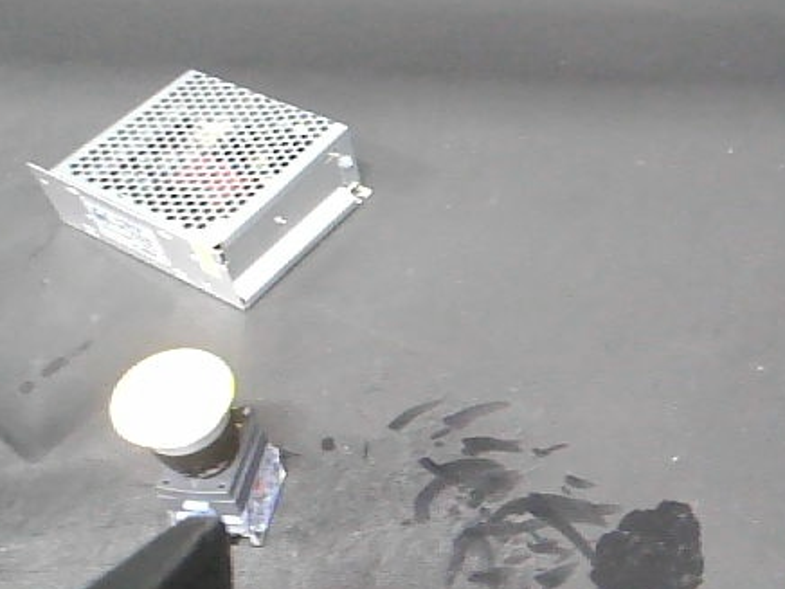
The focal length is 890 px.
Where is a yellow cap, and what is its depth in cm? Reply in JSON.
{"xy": [171, 400], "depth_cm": 29.6}
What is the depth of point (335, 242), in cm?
44.9
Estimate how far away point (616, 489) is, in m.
0.349
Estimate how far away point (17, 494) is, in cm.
36.3
